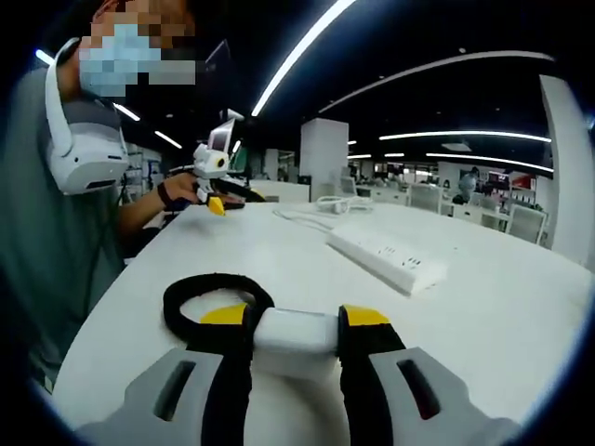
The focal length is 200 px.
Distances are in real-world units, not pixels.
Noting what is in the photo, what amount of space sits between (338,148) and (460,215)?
3.870 meters

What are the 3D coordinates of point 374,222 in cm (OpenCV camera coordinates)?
(23.5, -0.2, 56.4)

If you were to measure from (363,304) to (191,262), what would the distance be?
0.220 m

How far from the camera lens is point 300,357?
0.082 metres

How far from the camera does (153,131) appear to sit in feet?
13.665

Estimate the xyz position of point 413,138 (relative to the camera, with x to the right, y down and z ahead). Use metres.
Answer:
(3.142, -2.273, 4.266)

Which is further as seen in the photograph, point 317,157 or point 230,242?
point 317,157

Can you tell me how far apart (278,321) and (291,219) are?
1.563 ft

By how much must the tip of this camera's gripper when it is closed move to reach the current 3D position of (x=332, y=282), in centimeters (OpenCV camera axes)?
(3.2, 1.8, 10.2)

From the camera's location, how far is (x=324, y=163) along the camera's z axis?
194.70 inches

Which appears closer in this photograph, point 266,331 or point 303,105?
point 266,331

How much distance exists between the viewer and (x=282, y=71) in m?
2.256

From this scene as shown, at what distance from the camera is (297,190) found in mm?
2469

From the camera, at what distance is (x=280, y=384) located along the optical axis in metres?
0.088

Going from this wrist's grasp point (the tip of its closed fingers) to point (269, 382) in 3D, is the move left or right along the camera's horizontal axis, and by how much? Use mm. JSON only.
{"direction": "left", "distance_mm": 28}

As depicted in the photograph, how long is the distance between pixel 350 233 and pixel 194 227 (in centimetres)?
33.8

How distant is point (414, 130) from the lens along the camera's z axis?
392.3cm

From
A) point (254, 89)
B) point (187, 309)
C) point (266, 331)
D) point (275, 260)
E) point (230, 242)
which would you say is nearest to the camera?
point (266, 331)

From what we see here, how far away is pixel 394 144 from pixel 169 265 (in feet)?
19.078

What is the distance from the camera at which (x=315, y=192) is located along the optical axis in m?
5.028

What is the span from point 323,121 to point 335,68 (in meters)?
2.315

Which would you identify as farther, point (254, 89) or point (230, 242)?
point (254, 89)

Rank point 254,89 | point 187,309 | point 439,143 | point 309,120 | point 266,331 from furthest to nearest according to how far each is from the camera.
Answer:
point 309,120 → point 439,143 → point 254,89 → point 187,309 → point 266,331

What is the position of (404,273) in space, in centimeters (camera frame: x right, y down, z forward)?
(12.9, 6.0, 20.3)

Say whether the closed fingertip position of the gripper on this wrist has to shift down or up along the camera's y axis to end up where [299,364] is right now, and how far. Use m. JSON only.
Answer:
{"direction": "down", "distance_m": 0.021}

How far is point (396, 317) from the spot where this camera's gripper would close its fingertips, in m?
0.101

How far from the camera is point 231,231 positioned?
40.6 cm
